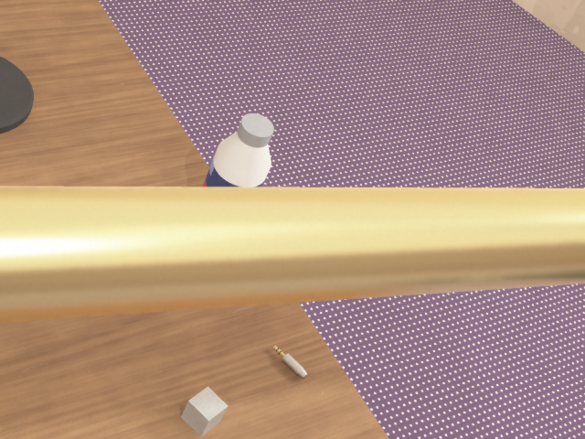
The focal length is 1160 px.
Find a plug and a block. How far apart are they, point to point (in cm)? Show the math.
Plug: pixel (292, 363), depth ≈ 101.1 cm
Block: pixel (204, 411), depth ≈ 92.7 cm
Offset across the image ≈ 7.5 cm
Depth offset = 101.1 - 92.7 = 8.4 cm
Straight-line distance = √(offset across the image² + depth offset²) = √(7.5² + 8.4²) = 11.3 cm
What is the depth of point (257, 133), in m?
1.012
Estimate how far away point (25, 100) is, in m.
1.115
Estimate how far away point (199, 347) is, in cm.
99.9
